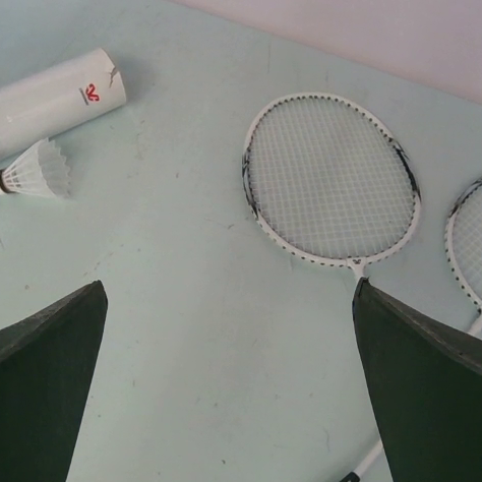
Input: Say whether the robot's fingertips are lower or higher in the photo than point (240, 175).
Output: lower
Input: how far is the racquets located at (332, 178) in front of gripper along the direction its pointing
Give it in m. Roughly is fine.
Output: 0.29 metres
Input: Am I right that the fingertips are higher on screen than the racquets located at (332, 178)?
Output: no
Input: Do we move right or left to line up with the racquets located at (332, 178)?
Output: right
